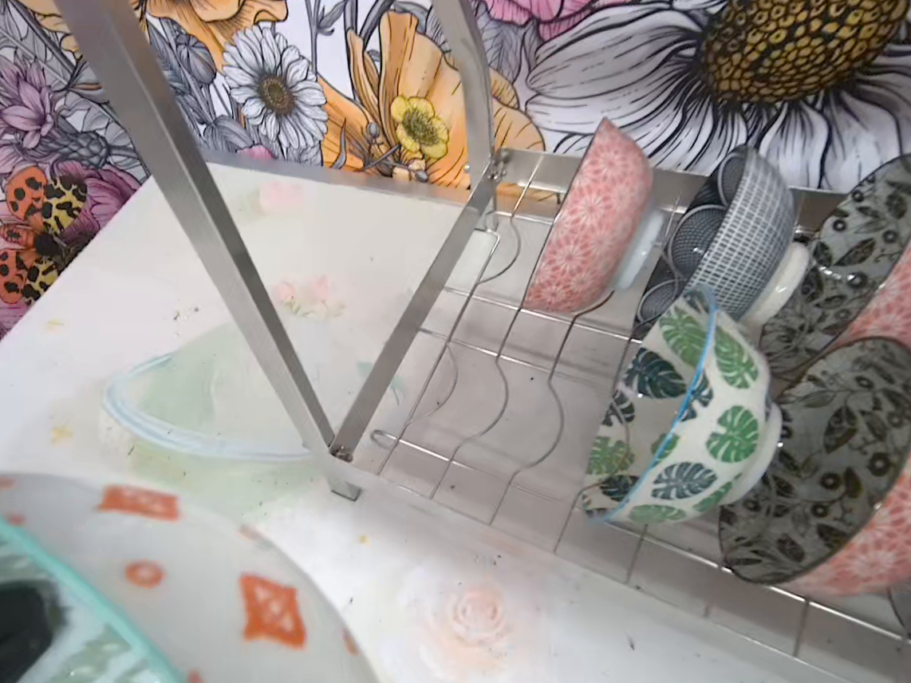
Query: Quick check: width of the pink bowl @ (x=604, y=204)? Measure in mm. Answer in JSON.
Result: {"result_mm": 45}
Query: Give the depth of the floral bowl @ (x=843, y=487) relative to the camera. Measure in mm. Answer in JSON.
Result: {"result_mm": 277}
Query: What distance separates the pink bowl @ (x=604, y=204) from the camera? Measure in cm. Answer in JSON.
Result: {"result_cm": 29.8}
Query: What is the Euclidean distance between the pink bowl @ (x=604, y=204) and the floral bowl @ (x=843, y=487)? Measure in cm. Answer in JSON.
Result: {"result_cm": 18.6}
